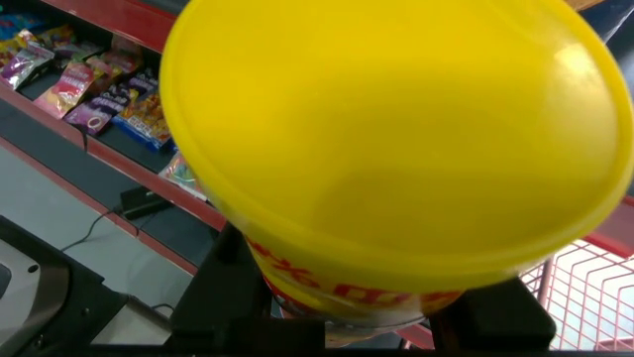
(1) i need the depth for the spot at 145,223
Solution: 1083 mm.
(2) Which is the closer of the two, the spot at 157,161 or the spot at 49,156?
Solution: The spot at 157,161.
(3) Relative to the camera, is the spot at 36,115 nearer than the spot at 103,41? True or false?
Solution: True.
(4) The spot at 51,35 is less than 400 mm from camera, true? True or false?
Solution: False.
(5) Give me the range from the camera to the spot at 148,139.
Solution: 723 mm.
